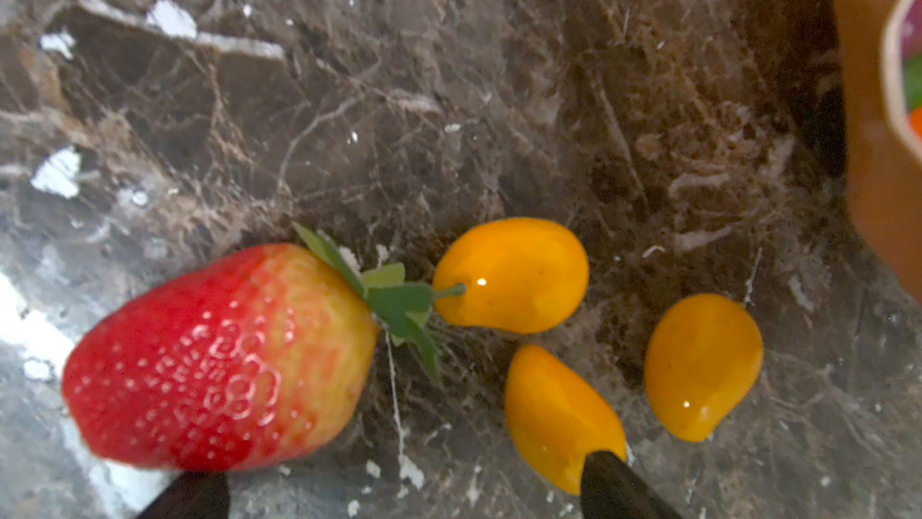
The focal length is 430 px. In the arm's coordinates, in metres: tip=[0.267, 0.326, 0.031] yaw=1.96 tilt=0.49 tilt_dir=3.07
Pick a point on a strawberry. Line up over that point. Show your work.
Strawberry: at (219, 358)
Going straight down, the gripper lands at: (383, 432)
Error right in the picture ≈ -0.035 m
Error up in the picture ≈ 0.030 m
Picture right, in the arm's axes = (cos(yaw), sin(yaw)) = (cos(1.96), sin(1.96)) = (-0.379, 0.925)
Picture up, in the arm's axes = (-sin(yaw), cos(yaw)) = (-0.925, -0.379)
Move = error right * picture right + error up * picture up = -0.035 * (-0.379, 0.925) + 0.030 * (-0.925, -0.379) = (-0.014, -0.044) m
Target = tip + move = (0.267, 0.326) + (-0.014, -0.044) = (0.253, 0.282) m
Distance to move = sqrt((-0.014)^2 + (-0.044)^2) = 0.046 m
Lined up before moving (within 0.02 m)? 0.046 >= 0.02, so no
